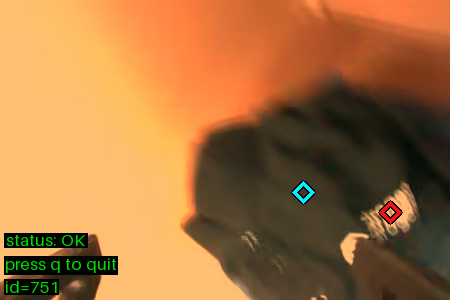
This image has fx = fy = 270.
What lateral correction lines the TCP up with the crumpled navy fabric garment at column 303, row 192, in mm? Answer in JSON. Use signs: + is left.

{"left_mm": -59}

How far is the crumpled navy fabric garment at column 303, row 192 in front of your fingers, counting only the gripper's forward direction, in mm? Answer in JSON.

{"result_mm": 124}

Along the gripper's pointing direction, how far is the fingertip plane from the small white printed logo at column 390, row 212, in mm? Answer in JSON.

{"result_mm": 97}

